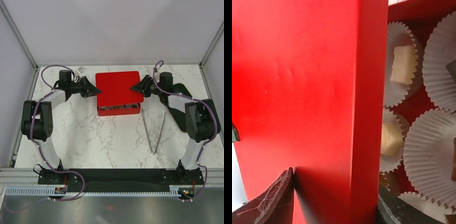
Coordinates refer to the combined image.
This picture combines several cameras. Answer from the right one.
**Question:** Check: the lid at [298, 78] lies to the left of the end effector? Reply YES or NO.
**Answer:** YES

